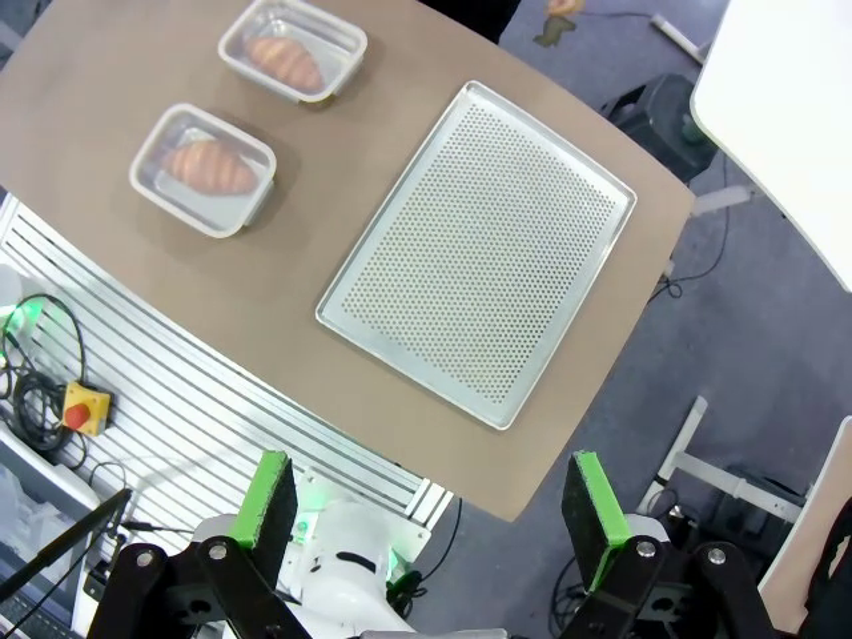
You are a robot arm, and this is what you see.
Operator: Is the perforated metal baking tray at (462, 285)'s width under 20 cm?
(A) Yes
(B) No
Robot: B
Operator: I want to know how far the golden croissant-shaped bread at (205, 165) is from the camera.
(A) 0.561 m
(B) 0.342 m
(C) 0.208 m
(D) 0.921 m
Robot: A
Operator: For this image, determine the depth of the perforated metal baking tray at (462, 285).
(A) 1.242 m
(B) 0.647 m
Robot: B
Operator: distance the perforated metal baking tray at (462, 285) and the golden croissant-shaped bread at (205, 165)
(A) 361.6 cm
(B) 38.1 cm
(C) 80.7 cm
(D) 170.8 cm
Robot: B
